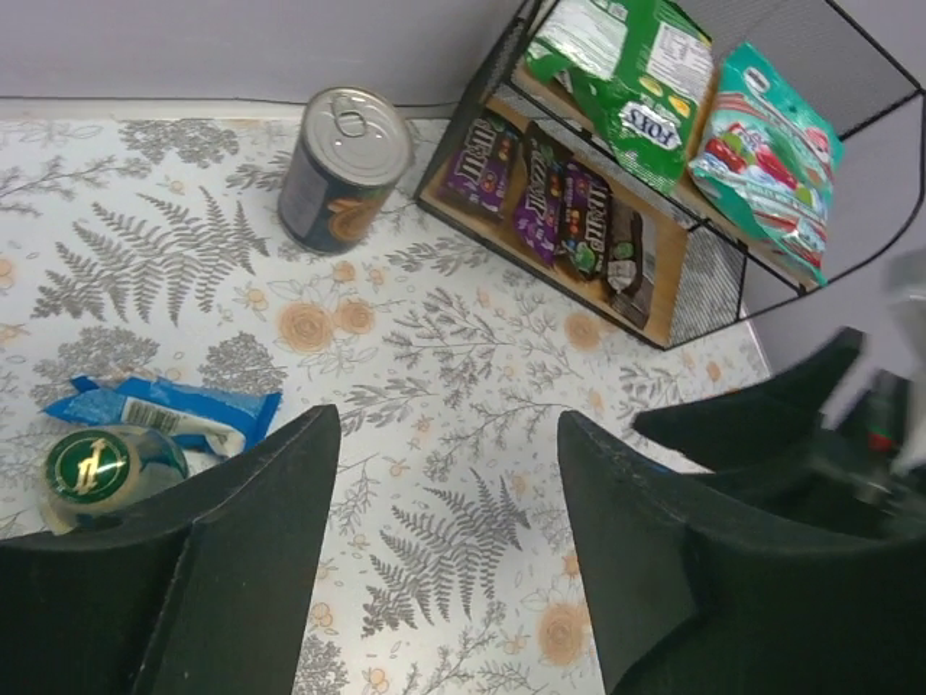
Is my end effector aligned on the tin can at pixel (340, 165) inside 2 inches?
nope
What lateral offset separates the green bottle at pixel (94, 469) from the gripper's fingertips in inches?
left 4.7 inches
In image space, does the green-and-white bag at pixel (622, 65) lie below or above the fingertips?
above
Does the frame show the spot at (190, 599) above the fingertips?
nope
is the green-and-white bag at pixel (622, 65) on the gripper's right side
yep
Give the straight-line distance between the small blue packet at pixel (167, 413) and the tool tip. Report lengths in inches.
10.0 inches
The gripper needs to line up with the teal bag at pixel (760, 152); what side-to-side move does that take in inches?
right 8.8 inches
